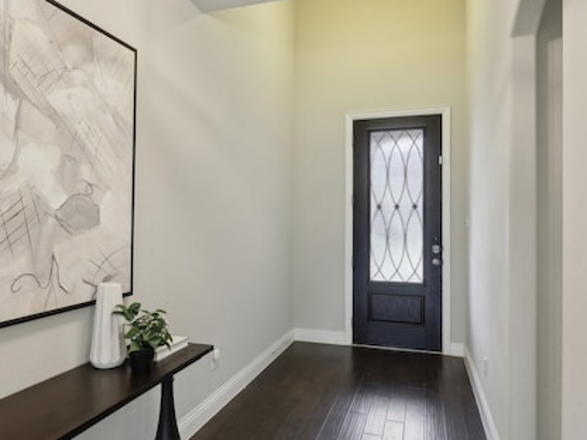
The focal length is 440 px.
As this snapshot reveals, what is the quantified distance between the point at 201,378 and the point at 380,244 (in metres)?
2.31

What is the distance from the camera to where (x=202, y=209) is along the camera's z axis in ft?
9.09

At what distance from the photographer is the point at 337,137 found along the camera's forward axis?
446cm

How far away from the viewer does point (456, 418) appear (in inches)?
113

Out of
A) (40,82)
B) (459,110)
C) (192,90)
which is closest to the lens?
(40,82)

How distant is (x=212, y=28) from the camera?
284cm

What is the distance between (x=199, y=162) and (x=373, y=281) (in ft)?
7.75

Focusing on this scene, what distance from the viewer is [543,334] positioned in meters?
2.07

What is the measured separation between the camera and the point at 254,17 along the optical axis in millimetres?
3547

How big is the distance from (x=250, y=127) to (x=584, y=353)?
282 cm

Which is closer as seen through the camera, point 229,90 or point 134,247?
point 134,247

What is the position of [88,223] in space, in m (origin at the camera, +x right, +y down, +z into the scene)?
(-0.86, 0.01, 1.81)

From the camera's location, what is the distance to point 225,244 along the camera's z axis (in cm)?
307

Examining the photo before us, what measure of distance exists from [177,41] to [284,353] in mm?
2923

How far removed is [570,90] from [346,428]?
2.27 metres

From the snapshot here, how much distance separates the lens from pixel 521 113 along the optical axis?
200cm

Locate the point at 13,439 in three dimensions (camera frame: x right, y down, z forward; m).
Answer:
(-0.79, 0.61, 1.21)

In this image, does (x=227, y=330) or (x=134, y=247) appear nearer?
(x=134, y=247)

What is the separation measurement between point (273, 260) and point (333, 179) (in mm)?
1090

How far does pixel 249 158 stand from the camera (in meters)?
3.48

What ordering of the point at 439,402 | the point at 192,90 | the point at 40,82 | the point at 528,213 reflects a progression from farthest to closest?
the point at 439,402
the point at 192,90
the point at 528,213
the point at 40,82

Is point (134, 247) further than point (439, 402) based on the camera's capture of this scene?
No

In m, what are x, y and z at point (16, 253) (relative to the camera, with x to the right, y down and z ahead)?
(-0.96, 0.11, 1.49)
